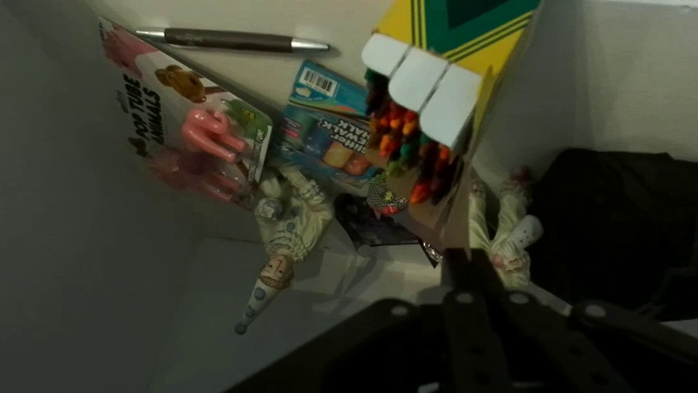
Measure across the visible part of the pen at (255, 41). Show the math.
Physical span ≈ 14.0 cm
Opposite edges: (135, 33), (329, 47)
Apparent span = √((329 − 135)² + (47 − 33)²) = 195 px
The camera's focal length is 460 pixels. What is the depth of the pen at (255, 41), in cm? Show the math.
Depth = focal length × physical span / apparent span = 460 × 14.0 / 195 = 33.0 cm
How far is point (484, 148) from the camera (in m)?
0.383
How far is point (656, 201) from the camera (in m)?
0.339
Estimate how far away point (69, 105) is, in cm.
39.7
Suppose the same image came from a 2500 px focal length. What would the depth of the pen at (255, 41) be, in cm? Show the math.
Depth = focal length × physical span / apparent span = 2500 × 14.0 / 195 = 179.5 cm
